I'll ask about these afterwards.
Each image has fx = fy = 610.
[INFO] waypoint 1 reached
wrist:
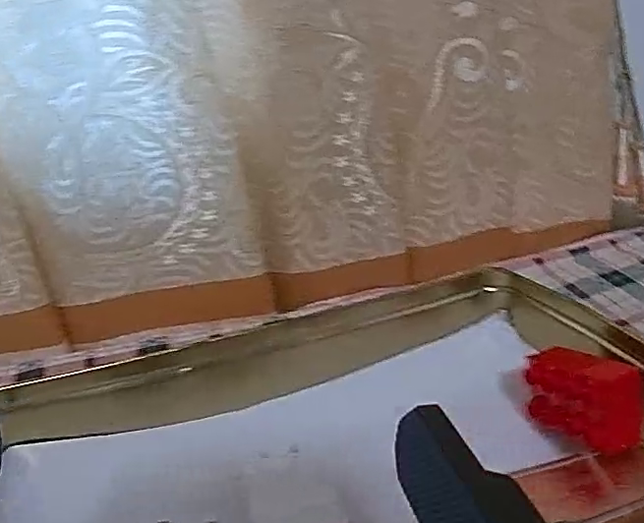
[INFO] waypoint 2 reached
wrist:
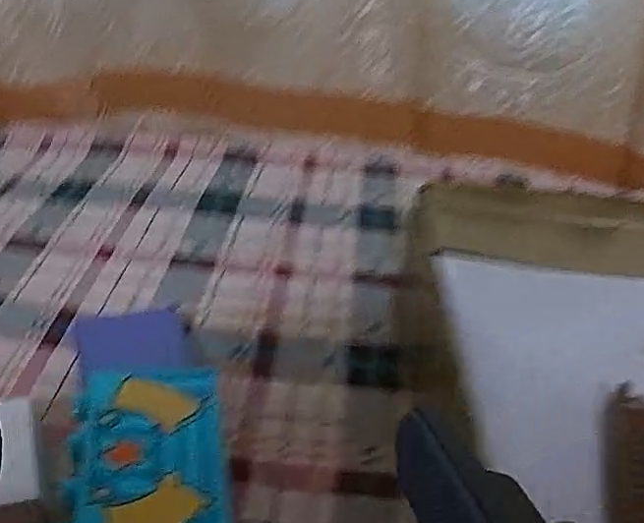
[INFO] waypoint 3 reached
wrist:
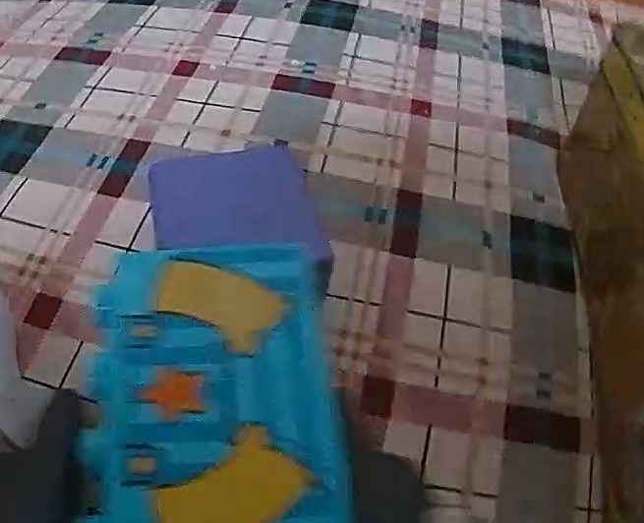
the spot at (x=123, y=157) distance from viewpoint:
17.4 centimeters
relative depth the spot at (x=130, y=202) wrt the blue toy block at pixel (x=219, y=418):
6.8 centimeters
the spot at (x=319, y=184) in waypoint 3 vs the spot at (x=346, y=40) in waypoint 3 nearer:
The spot at (x=319, y=184) in waypoint 3
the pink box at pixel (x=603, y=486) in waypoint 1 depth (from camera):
20.1 centimeters
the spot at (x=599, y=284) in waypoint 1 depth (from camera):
41.1 centimeters
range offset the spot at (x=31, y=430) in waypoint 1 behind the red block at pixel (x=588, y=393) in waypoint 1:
3.9 centimeters
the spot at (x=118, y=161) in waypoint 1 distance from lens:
35.7 centimeters
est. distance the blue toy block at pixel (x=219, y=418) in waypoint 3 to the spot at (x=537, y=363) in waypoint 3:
8.8 centimeters
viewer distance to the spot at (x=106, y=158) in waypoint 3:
17.3 centimeters
